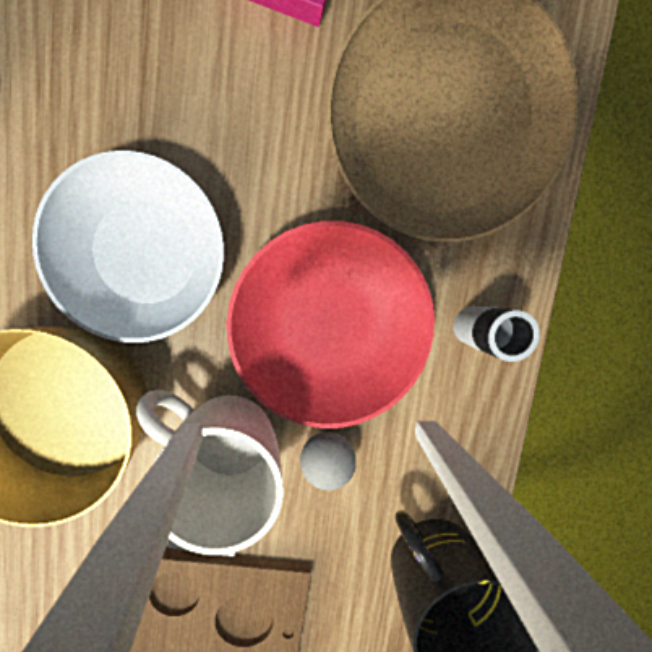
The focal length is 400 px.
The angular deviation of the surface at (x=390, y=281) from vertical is 50°.
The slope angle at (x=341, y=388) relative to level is 35°.
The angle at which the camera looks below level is 79°.
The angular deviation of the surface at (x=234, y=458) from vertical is 90°.
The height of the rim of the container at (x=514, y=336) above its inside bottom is 44 mm.
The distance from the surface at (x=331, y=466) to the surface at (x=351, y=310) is 108 mm.
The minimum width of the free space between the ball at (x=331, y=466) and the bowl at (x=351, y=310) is 9 mm.
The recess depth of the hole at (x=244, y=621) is 7 mm.
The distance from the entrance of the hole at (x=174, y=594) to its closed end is 7 mm.
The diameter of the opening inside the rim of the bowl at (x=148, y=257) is 110 mm.
